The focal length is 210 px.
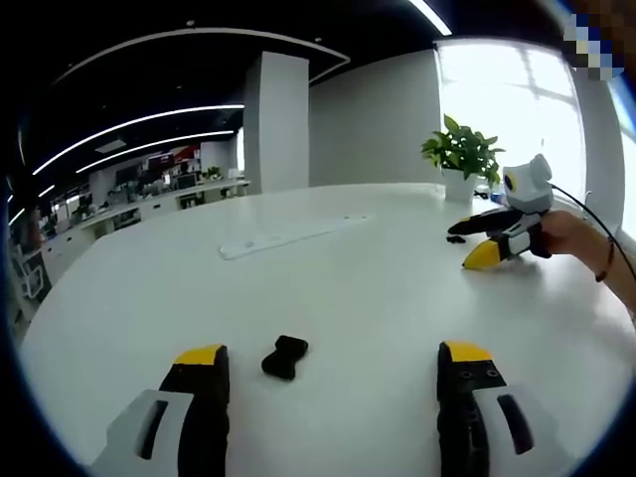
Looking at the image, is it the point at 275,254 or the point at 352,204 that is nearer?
the point at 275,254

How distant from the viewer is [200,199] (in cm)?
298.0

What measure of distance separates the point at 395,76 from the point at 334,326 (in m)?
2.921

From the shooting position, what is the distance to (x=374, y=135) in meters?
2.405

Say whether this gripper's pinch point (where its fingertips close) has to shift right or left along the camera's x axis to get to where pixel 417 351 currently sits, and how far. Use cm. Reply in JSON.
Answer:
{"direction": "right", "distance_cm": 5.7}

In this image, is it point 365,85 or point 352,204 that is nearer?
point 352,204

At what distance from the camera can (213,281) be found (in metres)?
0.181

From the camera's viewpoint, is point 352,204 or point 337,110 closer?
point 352,204

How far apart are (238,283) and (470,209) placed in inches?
27.67

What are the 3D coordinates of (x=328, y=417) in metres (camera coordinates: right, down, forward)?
(0.000, 0.077, 0.074)

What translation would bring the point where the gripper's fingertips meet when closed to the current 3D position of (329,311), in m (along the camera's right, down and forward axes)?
(0.004, -0.005, 0.025)

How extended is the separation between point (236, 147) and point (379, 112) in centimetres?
406.1

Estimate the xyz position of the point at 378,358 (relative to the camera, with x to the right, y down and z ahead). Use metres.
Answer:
(0.029, 0.062, 0.108)

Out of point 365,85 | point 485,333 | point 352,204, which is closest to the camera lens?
point 485,333

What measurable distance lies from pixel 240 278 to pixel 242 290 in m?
0.022

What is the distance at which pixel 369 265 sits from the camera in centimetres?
21.5

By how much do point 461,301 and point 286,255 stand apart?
0.619ft

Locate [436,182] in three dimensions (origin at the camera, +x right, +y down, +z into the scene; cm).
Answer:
(116.8, -72.3, 196.5)

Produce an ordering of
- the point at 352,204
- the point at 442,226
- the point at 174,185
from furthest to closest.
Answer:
the point at 174,185, the point at 352,204, the point at 442,226

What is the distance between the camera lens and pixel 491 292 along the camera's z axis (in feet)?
0.516

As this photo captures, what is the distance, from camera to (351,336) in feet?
0.412

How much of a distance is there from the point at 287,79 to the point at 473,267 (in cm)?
275.8

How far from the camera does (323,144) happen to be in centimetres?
315.3

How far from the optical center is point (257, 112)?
6.170 feet

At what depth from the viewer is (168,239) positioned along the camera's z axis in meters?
0.295

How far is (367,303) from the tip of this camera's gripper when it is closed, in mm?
47

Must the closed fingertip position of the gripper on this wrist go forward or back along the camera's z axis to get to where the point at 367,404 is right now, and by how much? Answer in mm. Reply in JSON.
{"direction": "back", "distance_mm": 45}
